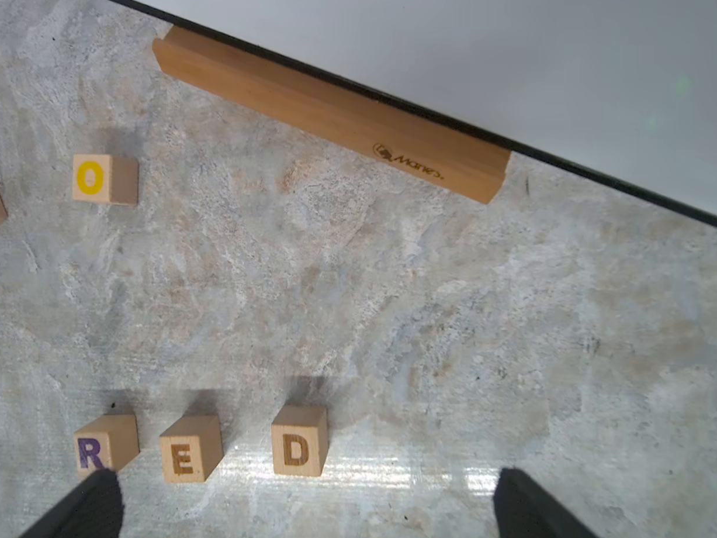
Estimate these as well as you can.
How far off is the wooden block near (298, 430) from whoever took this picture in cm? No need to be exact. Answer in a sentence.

The range from the camera to the wooden block near (298, 430) is 24 centimetres.

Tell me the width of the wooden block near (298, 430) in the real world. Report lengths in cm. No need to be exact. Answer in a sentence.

The physical width of the wooden block near (298, 430) comes out to 3 centimetres.

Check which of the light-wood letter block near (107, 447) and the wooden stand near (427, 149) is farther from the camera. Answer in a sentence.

Between the wooden stand near (427, 149) and the light-wood letter block near (107, 447), the one that lies farther from the camera is the light-wood letter block.

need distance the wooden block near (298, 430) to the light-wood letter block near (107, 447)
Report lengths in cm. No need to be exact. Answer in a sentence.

The distance separating the wooden block near (298, 430) and the light-wood letter block near (107, 447) is roughly 14 centimetres.

